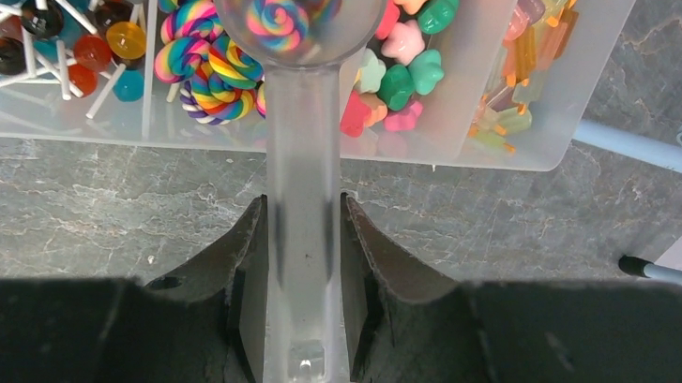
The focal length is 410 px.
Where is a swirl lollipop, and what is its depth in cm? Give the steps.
Pixel: (234, 65)
Edges: (212, 47), (255, 84)
Apparent size = √((255 - 212)² + (84 - 47)²) = 57 px
Actual size ≈ 2.3 cm
Depth = focal length · actual size / apparent size = 410 · 2.3 / 57 = 16.5 cm
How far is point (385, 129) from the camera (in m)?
0.22
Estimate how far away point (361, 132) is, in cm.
20.3
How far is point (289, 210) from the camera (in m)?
0.13
